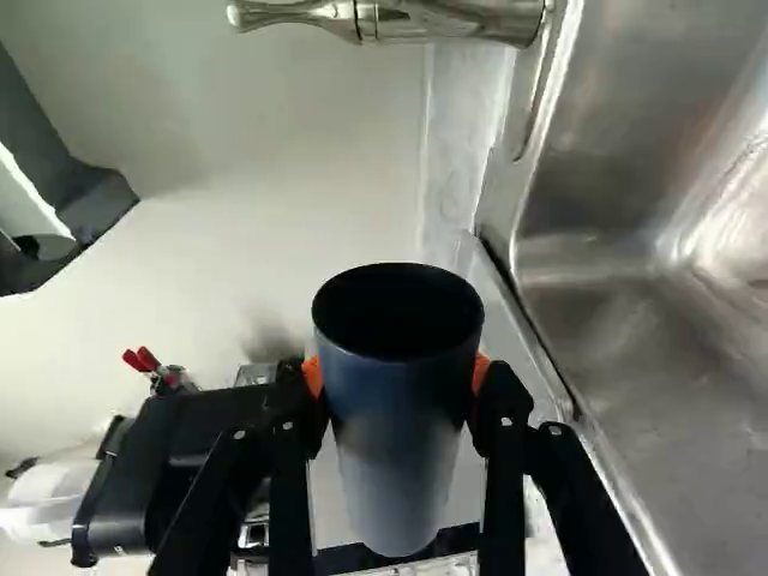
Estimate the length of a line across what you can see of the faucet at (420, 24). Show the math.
Physical size ≈ 25.7 cm
Opposite edges: (232, 24), (539, 24)
Size in pixels = 539 − 232 = 307 px
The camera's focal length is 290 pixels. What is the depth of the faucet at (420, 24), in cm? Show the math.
Depth = focal length × physical size ÷ size in pixels = 290 × 25.7 ÷ 307 = 24.3 cm
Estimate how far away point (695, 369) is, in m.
0.270
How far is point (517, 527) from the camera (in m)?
0.086
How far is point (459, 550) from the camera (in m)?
0.356
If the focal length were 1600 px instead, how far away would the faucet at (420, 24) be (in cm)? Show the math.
Depth = focal length × physical size ÷ size in pixels = 1600 × 25.7 ÷ 307 = 133.9 cm
